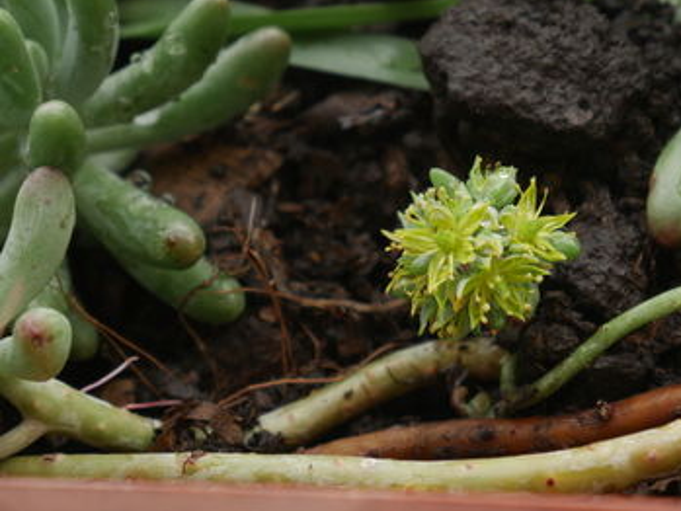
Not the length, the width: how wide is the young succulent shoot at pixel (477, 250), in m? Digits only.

0.022

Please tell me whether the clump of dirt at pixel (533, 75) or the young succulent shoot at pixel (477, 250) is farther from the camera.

clump of dirt

